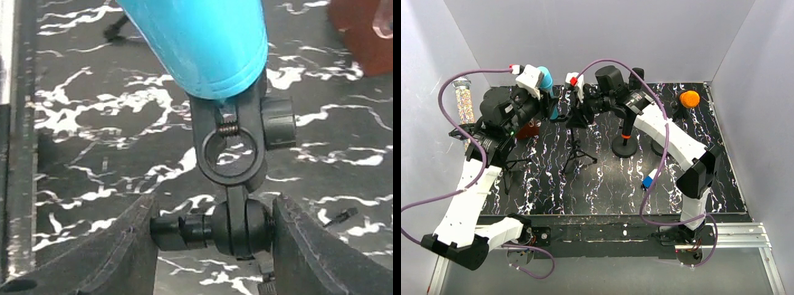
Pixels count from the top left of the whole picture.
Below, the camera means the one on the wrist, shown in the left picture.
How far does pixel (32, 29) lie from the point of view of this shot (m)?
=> The camera is 0.561 m from pixel (32, 29).
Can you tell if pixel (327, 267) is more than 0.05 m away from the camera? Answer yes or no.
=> yes
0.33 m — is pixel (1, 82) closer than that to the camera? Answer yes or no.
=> no
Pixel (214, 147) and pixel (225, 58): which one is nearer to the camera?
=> pixel (225, 58)
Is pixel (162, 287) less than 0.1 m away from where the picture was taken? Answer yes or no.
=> yes
